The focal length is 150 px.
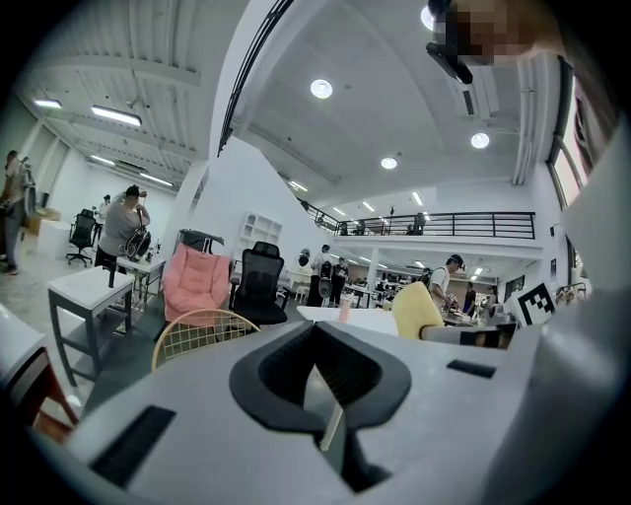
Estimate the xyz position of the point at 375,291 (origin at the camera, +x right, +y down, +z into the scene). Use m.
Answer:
(2.400, 1.692, 5.403)

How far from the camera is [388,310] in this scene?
57.01 inches

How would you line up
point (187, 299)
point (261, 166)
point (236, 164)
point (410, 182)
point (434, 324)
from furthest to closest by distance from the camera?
point (410, 182) → point (261, 166) → point (236, 164) → point (187, 299) → point (434, 324)

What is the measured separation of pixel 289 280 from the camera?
4118 millimetres

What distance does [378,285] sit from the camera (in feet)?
18.529

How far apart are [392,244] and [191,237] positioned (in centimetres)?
591.3

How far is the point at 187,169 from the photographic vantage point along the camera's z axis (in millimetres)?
3061

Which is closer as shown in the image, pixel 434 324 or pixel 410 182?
pixel 434 324

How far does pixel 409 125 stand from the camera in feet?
11.629

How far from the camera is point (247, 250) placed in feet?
5.543

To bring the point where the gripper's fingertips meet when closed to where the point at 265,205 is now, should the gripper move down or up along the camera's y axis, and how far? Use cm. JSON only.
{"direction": "up", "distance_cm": 118.4}

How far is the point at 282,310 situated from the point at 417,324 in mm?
1533

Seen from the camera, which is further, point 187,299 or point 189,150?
point 189,150

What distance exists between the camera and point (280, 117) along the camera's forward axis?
4648 millimetres

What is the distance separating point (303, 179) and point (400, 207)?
598.5 cm

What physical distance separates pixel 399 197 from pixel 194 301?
875.1 cm

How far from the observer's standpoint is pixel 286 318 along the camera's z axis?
52.79 inches

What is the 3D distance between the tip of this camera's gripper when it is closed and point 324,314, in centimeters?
89.3

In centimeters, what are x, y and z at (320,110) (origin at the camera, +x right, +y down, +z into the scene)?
(26.3, -481.1, 409.2)

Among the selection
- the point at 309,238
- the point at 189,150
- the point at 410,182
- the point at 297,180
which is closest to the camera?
the point at 189,150

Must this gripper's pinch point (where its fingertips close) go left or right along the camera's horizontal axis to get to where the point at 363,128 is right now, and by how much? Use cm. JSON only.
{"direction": "right", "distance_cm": 180.3}

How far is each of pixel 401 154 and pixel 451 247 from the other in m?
3.950

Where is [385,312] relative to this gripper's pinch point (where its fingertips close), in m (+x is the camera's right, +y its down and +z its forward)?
(0.739, 0.618, 1.281)

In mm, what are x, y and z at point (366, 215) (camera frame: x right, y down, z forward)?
(3447, -2131, 9257)

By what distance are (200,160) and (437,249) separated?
6596mm

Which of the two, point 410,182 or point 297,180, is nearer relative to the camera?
point 410,182

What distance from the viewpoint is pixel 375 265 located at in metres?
5.499
